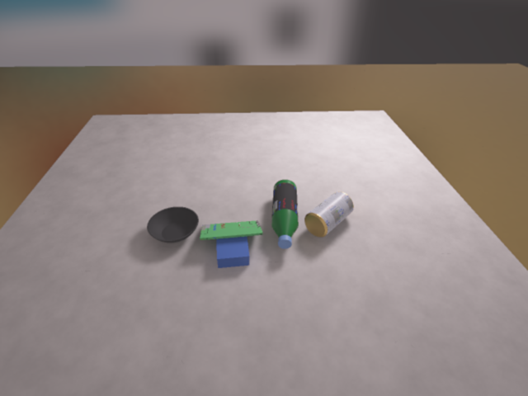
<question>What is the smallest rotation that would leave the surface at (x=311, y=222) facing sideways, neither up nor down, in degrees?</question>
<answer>0°.</answer>
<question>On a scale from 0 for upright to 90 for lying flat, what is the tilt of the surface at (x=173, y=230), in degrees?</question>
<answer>90°.</answer>
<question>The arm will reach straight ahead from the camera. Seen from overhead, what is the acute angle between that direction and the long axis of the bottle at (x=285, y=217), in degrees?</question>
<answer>2°.</answer>
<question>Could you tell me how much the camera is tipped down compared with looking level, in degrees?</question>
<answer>38°.</answer>
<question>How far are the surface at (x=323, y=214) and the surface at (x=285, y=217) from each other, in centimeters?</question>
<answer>8.9 centimetres.</answer>
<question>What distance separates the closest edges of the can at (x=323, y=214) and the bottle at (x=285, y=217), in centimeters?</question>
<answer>1.5 centimetres.</answer>
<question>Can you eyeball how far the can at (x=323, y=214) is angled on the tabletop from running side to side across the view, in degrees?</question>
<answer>46°.</answer>
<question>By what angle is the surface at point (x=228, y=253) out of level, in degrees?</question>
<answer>2°.</answer>
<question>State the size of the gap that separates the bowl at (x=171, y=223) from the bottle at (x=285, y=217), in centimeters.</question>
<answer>17.1 centimetres.</answer>
